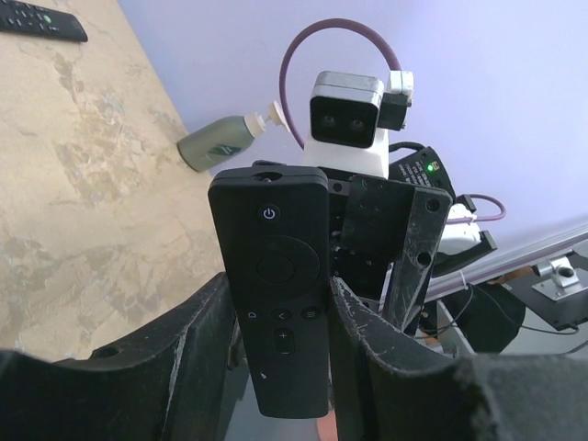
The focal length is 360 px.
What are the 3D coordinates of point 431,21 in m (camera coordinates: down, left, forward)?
(-0.395, -0.257, 0.693)

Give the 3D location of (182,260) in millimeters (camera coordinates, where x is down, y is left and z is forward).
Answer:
(57, 181, 552)

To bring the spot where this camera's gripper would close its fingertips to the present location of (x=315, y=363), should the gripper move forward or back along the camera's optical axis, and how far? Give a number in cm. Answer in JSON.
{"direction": "forward", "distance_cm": 1.8}

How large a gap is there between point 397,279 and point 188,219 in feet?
1.616

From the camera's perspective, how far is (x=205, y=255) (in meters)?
0.625

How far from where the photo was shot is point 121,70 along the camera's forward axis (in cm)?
60.4

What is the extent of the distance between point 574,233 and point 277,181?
92.1 centimetres

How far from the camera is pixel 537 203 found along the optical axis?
0.798m

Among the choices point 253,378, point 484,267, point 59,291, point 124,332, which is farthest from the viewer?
point 484,267

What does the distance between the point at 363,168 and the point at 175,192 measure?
45.4cm

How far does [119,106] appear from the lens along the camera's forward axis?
0.557 m

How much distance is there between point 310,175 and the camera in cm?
11.4

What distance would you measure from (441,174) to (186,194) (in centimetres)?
48.3

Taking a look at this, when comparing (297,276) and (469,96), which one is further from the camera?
(469,96)

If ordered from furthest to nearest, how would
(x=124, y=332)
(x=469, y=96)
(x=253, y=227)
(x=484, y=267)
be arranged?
1. (x=484, y=267)
2. (x=469, y=96)
3. (x=124, y=332)
4. (x=253, y=227)

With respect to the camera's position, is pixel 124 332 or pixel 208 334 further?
pixel 124 332

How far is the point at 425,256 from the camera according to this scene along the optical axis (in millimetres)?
206

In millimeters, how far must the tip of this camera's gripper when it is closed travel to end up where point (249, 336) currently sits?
28

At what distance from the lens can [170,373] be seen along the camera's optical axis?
6.2 centimetres

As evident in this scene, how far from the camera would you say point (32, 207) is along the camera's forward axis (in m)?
0.343

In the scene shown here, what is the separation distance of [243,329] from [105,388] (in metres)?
0.108

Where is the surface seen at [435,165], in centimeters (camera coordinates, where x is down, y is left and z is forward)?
(-4.7, -11.0, 29.0)

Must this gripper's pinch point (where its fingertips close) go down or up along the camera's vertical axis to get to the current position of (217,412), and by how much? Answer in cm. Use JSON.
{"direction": "down", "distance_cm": 2.9}

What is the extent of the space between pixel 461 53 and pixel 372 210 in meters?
0.644

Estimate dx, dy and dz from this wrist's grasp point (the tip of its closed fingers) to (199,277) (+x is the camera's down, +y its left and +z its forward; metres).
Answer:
(0.064, 0.154, 0.431)

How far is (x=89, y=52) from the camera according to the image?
1.759ft

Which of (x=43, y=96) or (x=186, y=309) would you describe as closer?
(x=186, y=309)
